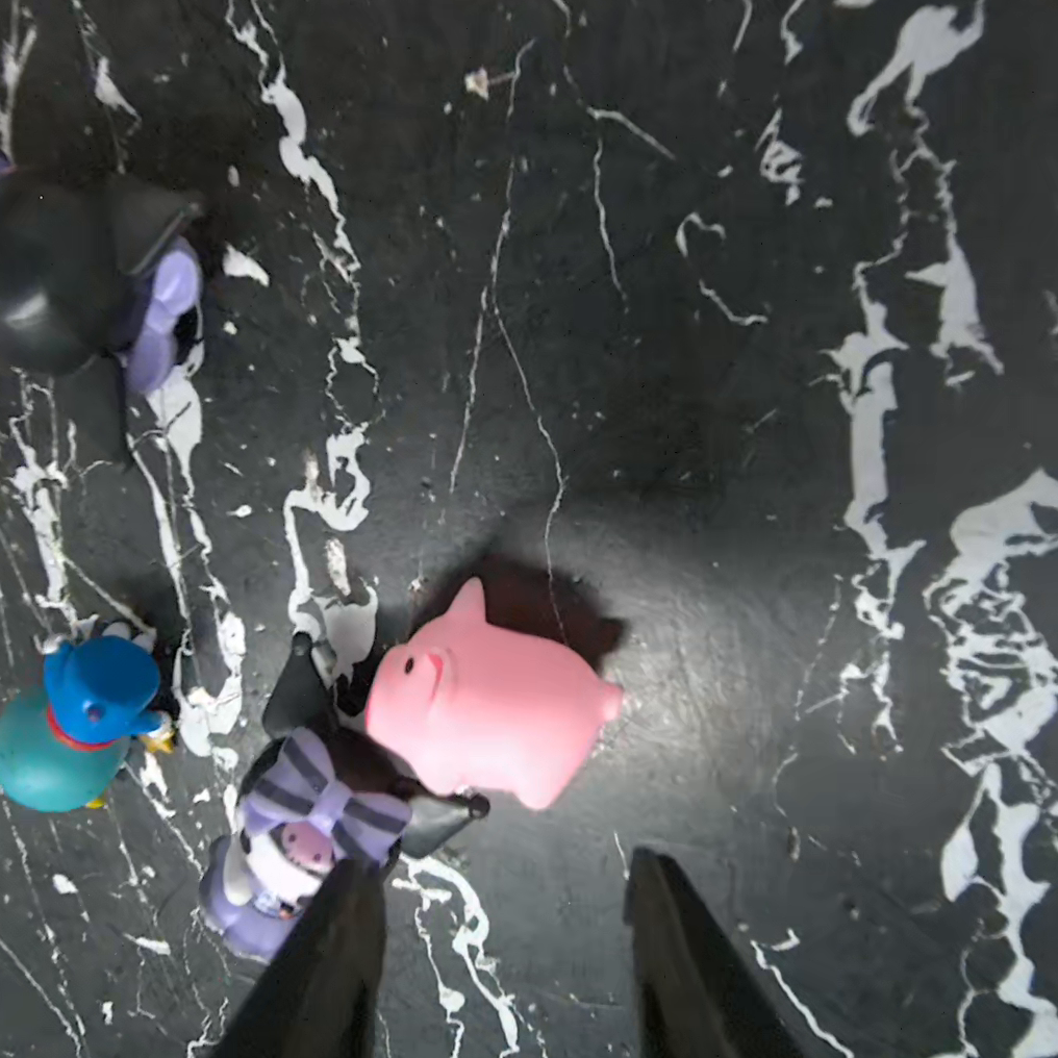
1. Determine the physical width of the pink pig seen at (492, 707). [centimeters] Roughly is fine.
4
